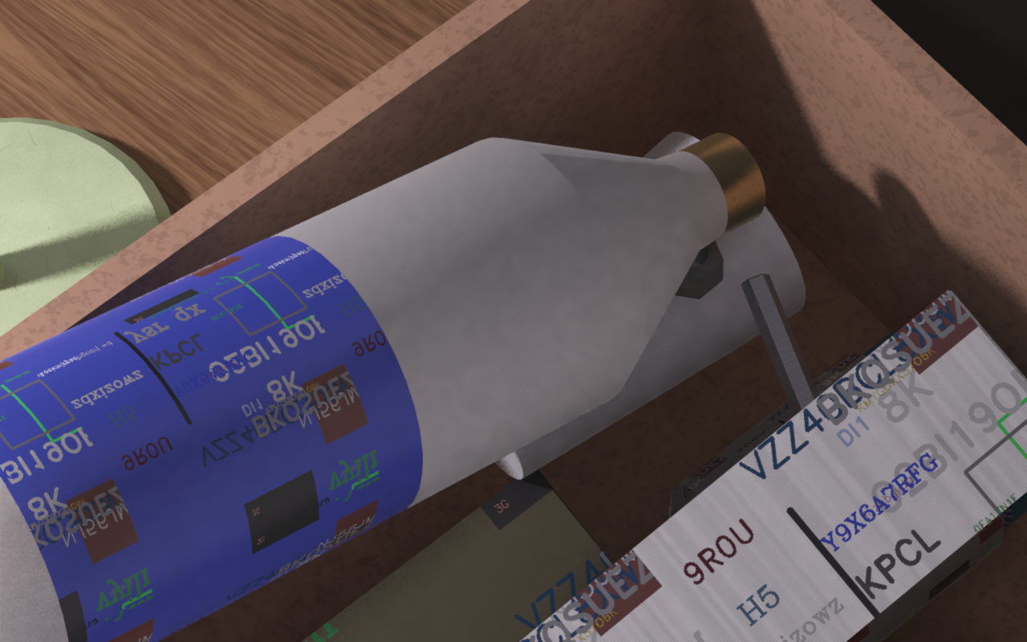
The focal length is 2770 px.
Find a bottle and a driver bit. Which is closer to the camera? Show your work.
Bottle: at (336, 376), depth ≈ 75.4 cm
Driver bit: at (780, 342), depth ≈ 84.6 cm
Depths: 75.4 < 84.6
Closer to the camera: bottle
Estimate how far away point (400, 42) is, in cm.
106.6
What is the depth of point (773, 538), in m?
0.68
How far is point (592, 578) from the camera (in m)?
0.90
